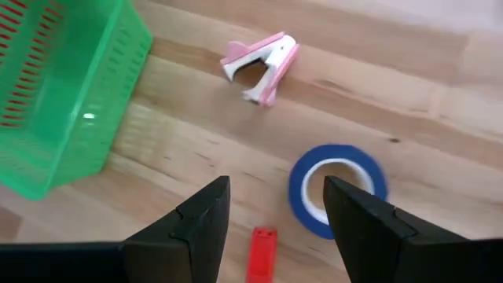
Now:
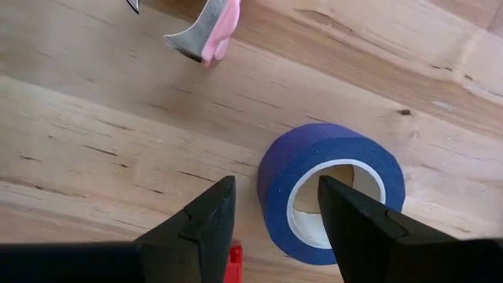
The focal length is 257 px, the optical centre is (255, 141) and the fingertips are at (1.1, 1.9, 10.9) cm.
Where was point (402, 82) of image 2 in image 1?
[389, 120]
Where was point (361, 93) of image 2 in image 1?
[360, 127]
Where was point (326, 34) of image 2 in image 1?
[334, 93]
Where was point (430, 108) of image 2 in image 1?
[414, 137]
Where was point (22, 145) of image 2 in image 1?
[166, 150]
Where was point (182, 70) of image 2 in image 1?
[251, 113]
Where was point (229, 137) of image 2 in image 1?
[274, 152]
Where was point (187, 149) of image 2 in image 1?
[249, 158]
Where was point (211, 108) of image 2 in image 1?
[264, 134]
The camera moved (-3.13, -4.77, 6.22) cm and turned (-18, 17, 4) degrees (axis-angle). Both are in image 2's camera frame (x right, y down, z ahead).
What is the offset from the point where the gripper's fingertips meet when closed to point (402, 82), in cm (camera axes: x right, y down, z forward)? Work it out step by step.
In image 1: (389, 120)
Lens distortion: small
Without the rotation = (389, 120) rotated by (18, -17, -4) degrees = (304, 33)
Disparity in x = 304 − 402 = -98 px
Pixels from centre = 304 − 255 = 49 px
Depth = (focal length × move right − pixels from centre × move ahead) ÷ disparity = (257 × (-3.13) − 49 × 6.22) ÷ (-98) = (-804.41 − 304.78) ÷ (-98) = -1109.19 ÷ (-98) = 11.3 cm
Right of the camera = (x − centre x) × depth ÷ focal length = (402 − 255) × 11.3 ÷ 257 = 6.5 cm
Down from the camera = (y − centre y) × depth ÷ focal length = (82 − 141) × 11.3 ÷ 257 = -2.6 cm
Offset = (right, down, depth) − fingertips = (6.5, -2.6, 11.3) − (1.1, 1.9, 10.9) = (5.4, -4.5, 0.4) cm
If I closed now, would that point be between the fingertips? no
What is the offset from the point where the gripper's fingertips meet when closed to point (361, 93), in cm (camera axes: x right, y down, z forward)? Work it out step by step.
In image 1: (360, 127)
Lens distortion: small
Without the rotation = (360, 127) rotated by (18, -17, -4) degrees = (278, 41)
Disparity in x = 278 − 361 = -83 px
Pixels from centre = 278 − 255 = 23 px
Depth = (focal length × move right − pixels from centre × move ahead) ÷ disparity = (257 × (-3.13) − 23 × 6.22) ÷ (-83) = (-804.41 − 143.06) ÷ (-83) = -947.47 ÷ (-83) = 11.4 cm
Right of the camera = (x − centre x) × depth ÷ focal length = (361 − 255) × 11.4 ÷ 257 = 4.7 cm
Down from the camera = (y − centre y) × depth ÷ focal length = (93 − 141) × 11.4 ÷ 257 = -2.1 cm
Offset = (right, down, depth) − fingertips = (4.7, -2.1, 11.4) − (1.1, 1.9, 10.9) = (3.6, -4.0, 0.5) cm
If I closed now, would that point be between the fingertips? no
